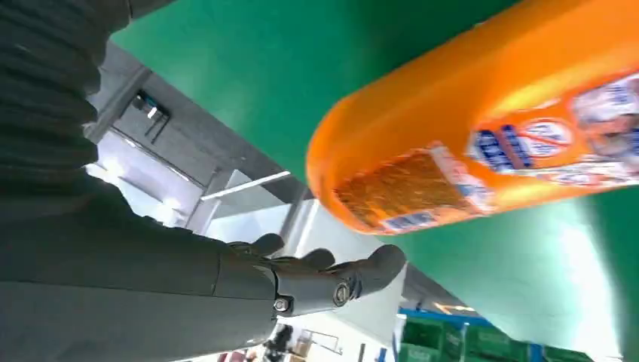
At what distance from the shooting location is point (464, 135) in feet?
0.411

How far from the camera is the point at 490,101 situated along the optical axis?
116 millimetres

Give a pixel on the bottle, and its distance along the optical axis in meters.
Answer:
(490,128), 0.119 meters

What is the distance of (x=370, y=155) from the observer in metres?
0.155

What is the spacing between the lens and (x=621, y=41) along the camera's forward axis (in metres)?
0.093

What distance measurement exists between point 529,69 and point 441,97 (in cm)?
3.1

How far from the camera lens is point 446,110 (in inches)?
5.04

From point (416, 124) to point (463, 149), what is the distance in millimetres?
22

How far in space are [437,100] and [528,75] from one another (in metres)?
0.032

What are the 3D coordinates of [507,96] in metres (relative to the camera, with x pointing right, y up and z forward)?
(0.065, 0.030, 0.113)

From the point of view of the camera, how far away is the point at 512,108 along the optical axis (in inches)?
4.42

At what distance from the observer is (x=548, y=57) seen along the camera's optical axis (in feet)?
0.344

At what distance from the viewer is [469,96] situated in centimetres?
12.2

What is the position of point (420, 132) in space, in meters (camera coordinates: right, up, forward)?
(0.042, 0.021, 0.136)

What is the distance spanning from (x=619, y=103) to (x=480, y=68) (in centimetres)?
4.2
